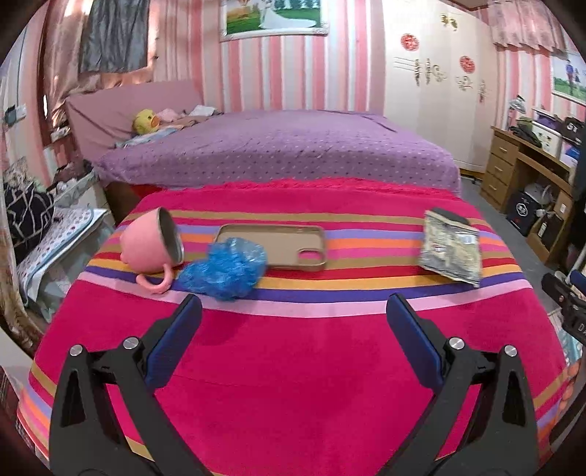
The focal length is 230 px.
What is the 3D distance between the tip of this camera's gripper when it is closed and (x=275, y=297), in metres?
0.112

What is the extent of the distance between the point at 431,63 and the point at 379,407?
8.897 feet

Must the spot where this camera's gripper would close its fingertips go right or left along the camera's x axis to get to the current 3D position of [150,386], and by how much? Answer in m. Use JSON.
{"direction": "left", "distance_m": 0.046}

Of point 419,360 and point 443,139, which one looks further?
point 443,139

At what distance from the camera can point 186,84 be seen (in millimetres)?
2140

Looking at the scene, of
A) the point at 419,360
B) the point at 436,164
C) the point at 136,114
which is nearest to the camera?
the point at 419,360

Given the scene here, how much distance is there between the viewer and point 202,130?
4.472ft

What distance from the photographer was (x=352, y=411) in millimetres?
133

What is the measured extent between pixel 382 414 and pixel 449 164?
1.099 m

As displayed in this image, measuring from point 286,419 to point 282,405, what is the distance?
1.3 cm

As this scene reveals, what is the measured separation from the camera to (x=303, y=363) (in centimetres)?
17.5

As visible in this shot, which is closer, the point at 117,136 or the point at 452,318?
the point at 452,318

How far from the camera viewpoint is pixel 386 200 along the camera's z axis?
0.373 meters

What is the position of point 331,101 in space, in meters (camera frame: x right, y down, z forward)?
(0.480, -1.634, 2.447)

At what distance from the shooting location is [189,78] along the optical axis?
226.0 centimetres

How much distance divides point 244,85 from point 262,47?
0.564m

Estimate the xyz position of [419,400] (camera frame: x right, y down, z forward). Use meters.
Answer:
(0.107, 0.142, 0.130)

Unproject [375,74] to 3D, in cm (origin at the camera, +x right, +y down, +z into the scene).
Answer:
(96.2, -185.3, 203.0)

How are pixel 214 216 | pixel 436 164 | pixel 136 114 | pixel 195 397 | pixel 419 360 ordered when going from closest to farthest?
1. pixel 419 360
2. pixel 195 397
3. pixel 214 216
4. pixel 436 164
5. pixel 136 114

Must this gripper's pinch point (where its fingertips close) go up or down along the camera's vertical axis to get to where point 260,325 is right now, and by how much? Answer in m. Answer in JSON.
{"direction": "down", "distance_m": 0.055}

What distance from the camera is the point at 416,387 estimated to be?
0.461ft

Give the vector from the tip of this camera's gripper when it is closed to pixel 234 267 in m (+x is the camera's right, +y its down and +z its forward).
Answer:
(-0.056, -0.002, 0.082)

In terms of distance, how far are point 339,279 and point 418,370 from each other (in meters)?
0.190

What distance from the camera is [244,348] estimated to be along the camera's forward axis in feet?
0.611

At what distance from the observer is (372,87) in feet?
7.326

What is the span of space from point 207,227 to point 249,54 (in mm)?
2872

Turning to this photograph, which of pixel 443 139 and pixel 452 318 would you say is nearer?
pixel 452 318
